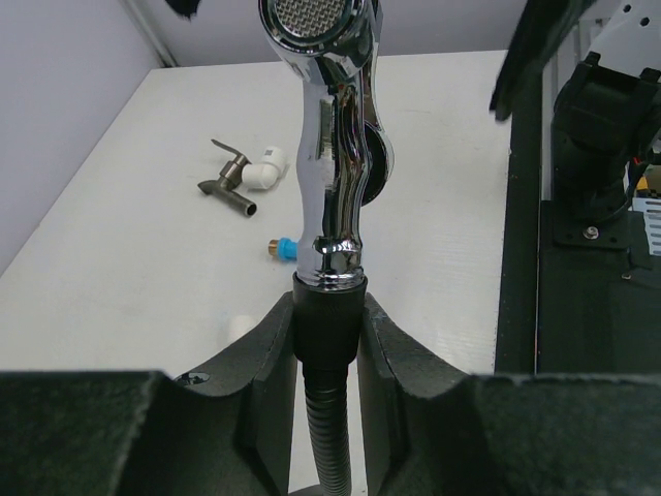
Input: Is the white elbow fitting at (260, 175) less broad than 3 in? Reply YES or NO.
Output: YES
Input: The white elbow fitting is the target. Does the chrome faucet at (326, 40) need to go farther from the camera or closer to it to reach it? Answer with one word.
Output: Farther
